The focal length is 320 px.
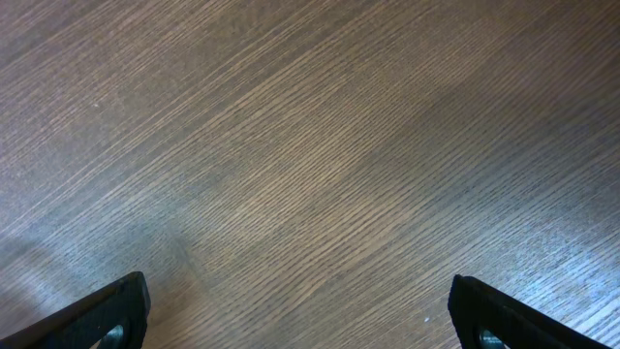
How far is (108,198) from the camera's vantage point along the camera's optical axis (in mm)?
227

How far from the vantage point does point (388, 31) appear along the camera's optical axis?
22.3 cm

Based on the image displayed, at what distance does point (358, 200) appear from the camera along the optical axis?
21.7cm

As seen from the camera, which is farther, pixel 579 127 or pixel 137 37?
pixel 137 37

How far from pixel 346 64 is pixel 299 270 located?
5.84 inches

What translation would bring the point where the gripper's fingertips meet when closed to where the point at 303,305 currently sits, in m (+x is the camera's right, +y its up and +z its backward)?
(-0.002, -0.056, -0.120)

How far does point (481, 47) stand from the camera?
0.22 meters

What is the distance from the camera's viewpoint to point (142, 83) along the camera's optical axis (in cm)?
23.1

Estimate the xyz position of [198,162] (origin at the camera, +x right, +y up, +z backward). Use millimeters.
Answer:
(-78, 8, -225)

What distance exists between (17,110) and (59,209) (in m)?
0.08

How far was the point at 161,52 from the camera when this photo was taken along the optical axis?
9.10 inches

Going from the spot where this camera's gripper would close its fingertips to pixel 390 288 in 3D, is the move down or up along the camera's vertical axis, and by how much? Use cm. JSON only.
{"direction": "down", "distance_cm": 4.3}

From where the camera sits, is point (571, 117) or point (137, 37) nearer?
point (571, 117)

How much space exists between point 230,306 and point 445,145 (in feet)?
0.61

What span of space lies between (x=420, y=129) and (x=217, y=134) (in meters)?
0.14

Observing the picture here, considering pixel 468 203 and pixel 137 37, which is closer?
pixel 468 203

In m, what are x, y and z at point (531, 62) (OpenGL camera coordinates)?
(0.155, 0.077, -0.216)

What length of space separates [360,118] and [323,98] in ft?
0.10

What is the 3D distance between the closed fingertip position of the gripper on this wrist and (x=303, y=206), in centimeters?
12.5

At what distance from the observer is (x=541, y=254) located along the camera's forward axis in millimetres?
208

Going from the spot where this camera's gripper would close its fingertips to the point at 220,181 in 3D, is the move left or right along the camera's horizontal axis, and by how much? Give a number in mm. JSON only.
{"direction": "left", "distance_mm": 61}

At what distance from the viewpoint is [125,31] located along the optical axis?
0.23 metres

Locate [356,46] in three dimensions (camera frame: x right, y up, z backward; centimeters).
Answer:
(3.5, 9.1, -22.3)

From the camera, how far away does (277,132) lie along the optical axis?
22.3 cm

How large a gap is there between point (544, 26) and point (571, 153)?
0.295ft
